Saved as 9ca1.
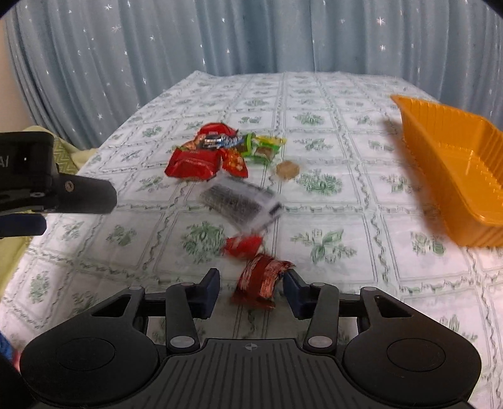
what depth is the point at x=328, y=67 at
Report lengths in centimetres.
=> 67.1
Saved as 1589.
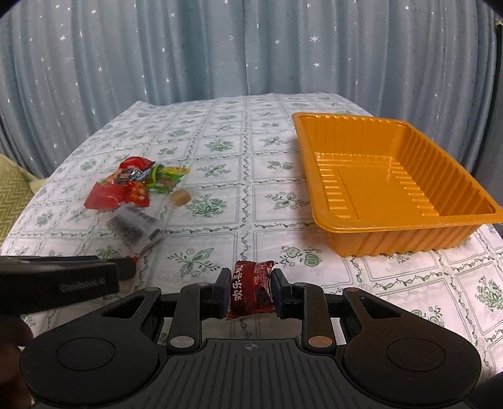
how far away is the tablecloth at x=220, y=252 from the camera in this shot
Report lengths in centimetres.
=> 22.3
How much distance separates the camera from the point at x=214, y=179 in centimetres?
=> 32.8
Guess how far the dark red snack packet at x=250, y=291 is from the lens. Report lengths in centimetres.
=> 13.0
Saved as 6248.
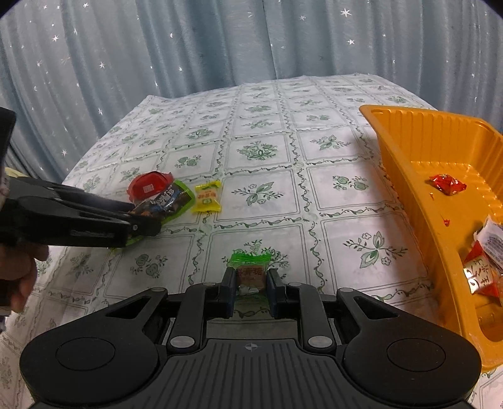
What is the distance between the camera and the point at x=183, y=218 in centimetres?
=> 23.8
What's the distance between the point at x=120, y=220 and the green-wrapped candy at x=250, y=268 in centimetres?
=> 10.1
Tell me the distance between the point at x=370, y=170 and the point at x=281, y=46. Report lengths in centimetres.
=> 56.6
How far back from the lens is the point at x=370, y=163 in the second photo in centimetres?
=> 33.5
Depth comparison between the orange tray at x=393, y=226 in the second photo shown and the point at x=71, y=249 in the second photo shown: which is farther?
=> point at x=71, y=249 in the second photo shown
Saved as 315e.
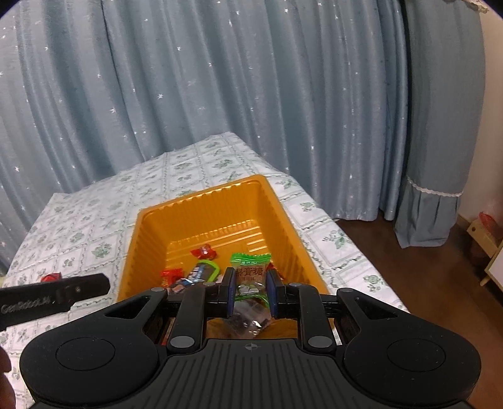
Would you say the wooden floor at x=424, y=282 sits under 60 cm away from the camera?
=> Nope
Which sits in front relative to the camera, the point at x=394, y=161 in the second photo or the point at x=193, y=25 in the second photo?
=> point at x=394, y=161 in the second photo
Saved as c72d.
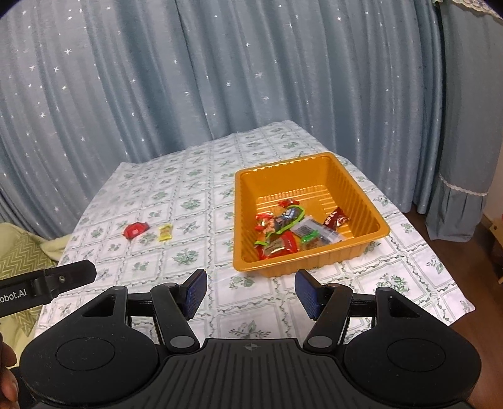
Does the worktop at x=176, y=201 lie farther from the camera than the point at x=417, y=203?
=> Nope
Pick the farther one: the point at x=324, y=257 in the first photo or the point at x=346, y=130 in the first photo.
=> point at x=346, y=130 in the first photo
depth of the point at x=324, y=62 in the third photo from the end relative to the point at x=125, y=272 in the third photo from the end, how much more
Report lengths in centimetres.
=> 41.3
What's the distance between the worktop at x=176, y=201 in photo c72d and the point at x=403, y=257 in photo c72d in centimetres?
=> 51.9
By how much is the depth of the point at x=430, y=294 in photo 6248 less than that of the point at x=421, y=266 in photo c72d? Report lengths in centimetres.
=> 14.8
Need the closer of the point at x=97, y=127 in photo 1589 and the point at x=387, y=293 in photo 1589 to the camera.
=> point at x=387, y=293 in photo 1589
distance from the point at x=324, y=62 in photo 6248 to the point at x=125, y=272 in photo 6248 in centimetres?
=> 78.1
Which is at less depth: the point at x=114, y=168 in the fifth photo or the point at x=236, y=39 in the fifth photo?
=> point at x=236, y=39 in the fifth photo
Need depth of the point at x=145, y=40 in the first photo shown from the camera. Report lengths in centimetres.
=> 64.4
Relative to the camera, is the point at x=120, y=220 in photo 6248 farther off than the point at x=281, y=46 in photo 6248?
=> Nope
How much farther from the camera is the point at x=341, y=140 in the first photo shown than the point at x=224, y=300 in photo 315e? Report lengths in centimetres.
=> 21.2
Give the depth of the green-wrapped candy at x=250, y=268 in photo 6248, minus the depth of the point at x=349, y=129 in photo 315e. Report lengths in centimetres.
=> -90.5
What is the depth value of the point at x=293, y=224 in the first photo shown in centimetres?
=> 20.8
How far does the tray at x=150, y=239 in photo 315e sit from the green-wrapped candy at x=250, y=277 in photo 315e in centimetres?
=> 25.2
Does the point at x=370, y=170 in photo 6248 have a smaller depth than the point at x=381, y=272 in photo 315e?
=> Yep
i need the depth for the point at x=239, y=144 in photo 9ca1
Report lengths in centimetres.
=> 29.4
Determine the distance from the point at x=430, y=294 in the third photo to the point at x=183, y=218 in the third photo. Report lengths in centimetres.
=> 23.6
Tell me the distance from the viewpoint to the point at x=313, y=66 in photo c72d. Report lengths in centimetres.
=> 84.1
